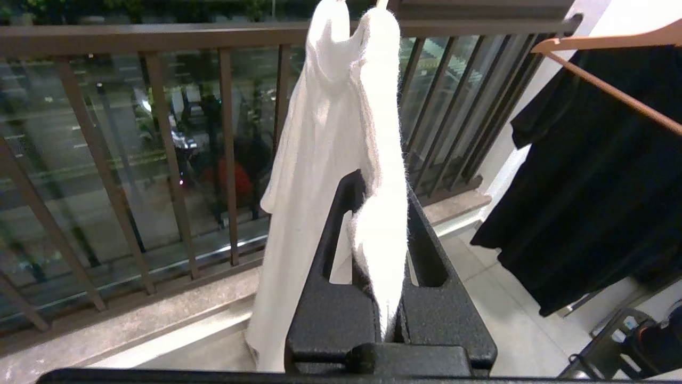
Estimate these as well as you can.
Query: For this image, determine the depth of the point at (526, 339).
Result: That's 147.6 centimetres.
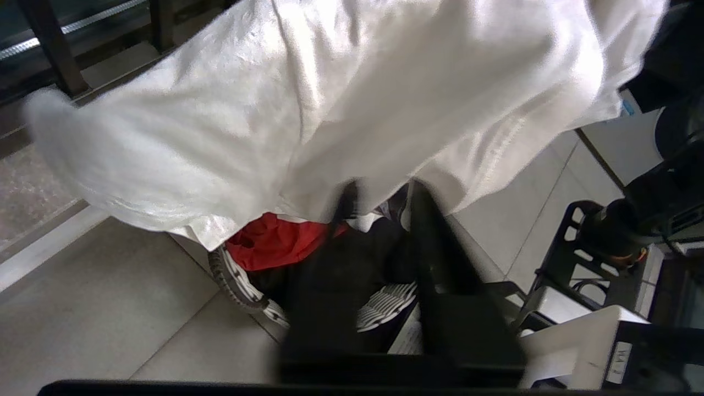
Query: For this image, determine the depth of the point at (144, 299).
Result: That's 71.0 centimetres.
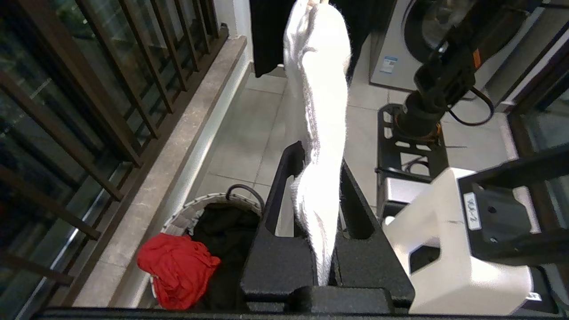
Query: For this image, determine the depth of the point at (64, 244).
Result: That's 78.2 centimetres.
